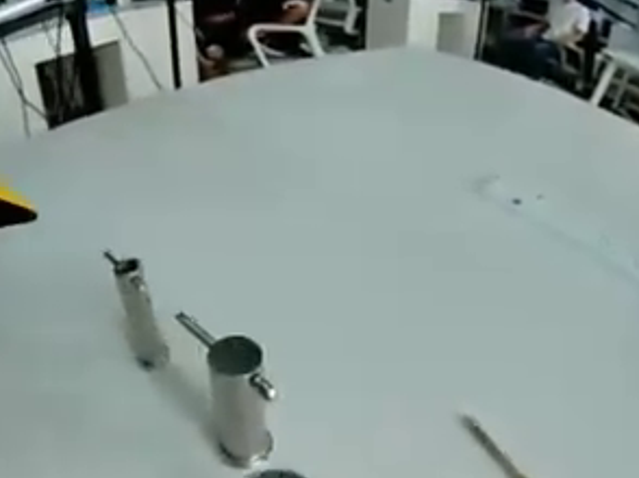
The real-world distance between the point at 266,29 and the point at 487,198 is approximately 192.9 cm.
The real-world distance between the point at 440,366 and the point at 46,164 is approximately 43.1 cm.
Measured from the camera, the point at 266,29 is 203.1 cm away.
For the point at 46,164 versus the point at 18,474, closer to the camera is the point at 18,474.
